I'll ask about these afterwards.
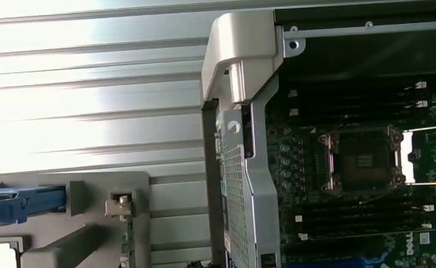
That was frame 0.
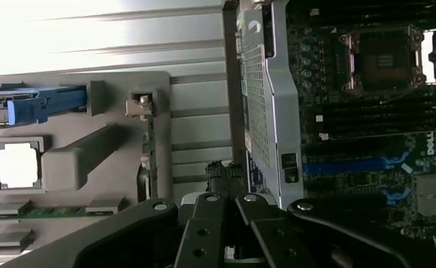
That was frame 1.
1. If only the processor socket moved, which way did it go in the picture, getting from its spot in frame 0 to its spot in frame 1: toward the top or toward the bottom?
toward the top
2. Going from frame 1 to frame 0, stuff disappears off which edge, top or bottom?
bottom
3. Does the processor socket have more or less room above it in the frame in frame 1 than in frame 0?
less
